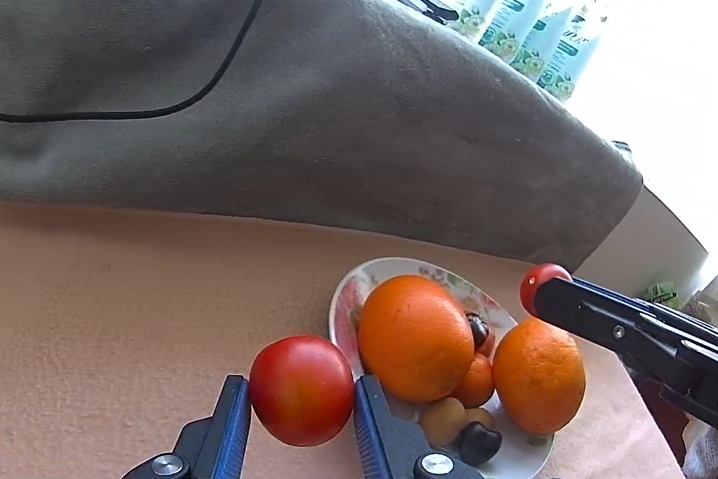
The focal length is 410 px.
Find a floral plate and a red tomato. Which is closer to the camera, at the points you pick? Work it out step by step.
Floral plate: at (344, 299), depth ≈ 24.4 cm
Red tomato: at (302, 390), depth ≈ 10.7 cm
Depths: 10.7 < 24.4
Closer: red tomato
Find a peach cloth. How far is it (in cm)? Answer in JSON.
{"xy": [11, 339], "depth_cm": 17.0}
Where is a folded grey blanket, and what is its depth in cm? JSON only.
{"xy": [178, 72], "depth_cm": 20.2}
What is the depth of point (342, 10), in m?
0.200
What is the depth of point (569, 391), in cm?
18.7
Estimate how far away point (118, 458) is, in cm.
15.6
